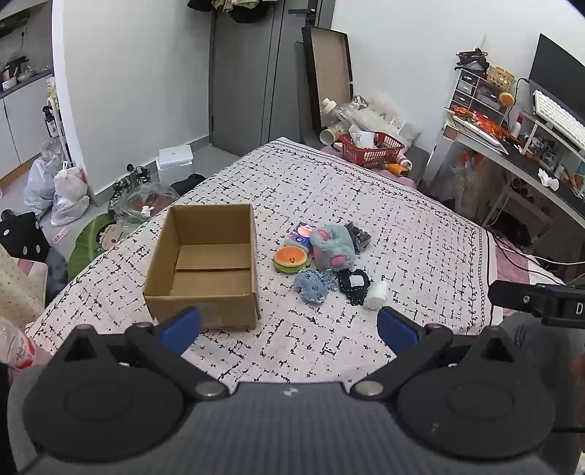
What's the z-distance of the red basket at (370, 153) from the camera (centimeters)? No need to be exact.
79 cm.

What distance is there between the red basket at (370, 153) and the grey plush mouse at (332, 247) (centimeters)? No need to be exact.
48 cm.

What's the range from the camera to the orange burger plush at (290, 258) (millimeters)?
477 mm.

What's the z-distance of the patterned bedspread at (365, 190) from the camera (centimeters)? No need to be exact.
70 cm.

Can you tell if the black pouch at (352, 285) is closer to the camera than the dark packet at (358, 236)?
Yes.

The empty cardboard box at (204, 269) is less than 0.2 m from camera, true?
No.

